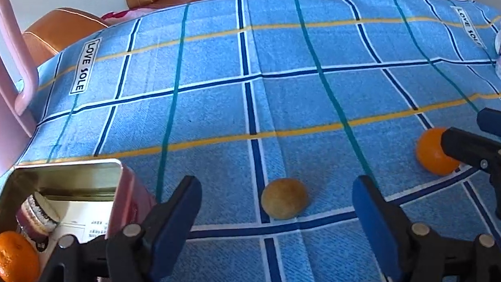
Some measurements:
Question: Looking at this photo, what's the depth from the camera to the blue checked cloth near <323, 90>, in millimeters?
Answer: 241

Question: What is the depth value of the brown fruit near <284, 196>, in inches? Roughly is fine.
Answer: 5

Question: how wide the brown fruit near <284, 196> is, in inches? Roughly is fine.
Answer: 1

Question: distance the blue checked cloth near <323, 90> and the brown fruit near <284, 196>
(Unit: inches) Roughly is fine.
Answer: 5

